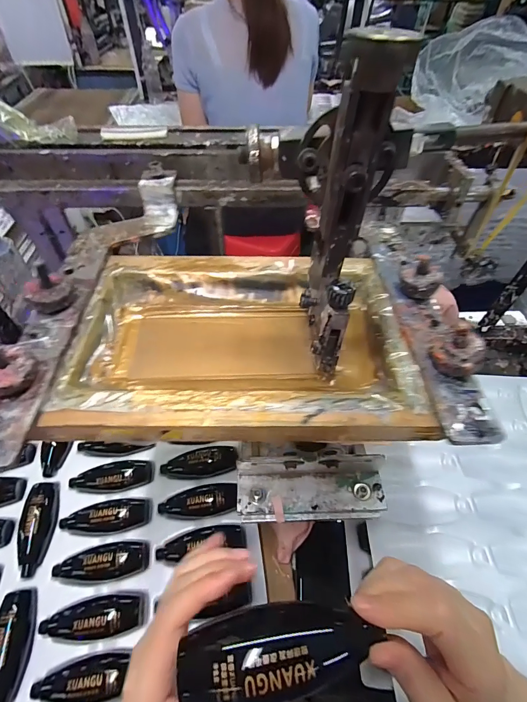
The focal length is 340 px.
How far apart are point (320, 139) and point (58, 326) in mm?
203

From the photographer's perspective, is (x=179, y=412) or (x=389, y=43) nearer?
(x=389, y=43)

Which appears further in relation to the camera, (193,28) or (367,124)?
(193,28)

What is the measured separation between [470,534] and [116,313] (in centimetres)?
43.3

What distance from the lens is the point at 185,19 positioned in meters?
0.900

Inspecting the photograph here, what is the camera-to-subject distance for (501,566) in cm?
36.1

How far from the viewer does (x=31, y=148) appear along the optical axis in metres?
0.337

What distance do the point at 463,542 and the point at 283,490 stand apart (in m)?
0.220

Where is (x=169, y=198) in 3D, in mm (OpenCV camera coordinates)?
(-89, -145, 325)

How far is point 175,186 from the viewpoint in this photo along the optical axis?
32.6 centimetres

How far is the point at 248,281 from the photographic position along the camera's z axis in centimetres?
28.8

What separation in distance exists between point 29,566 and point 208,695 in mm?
366

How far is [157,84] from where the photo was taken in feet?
5.250

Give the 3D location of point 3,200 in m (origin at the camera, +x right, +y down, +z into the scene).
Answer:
(-0.248, -0.144, 0.327)

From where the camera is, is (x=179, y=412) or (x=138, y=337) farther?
(x=138, y=337)

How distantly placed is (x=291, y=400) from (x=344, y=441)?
1.63 inches

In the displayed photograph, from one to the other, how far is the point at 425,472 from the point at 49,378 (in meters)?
0.422

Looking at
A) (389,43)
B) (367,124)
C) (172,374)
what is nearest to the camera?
(389,43)

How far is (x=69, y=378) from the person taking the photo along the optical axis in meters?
0.217

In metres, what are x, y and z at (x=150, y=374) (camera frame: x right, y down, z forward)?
(-0.081, 0.017, 0.246)

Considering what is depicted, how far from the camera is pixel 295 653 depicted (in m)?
0.157

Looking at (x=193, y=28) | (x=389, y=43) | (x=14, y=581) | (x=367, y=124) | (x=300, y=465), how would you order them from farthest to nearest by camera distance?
(x=193, y=28) > (x=14, y=581) > (x=300, y=465) > (x=367, y=124) > (x=389, y=43)

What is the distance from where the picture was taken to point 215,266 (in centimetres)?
29.1
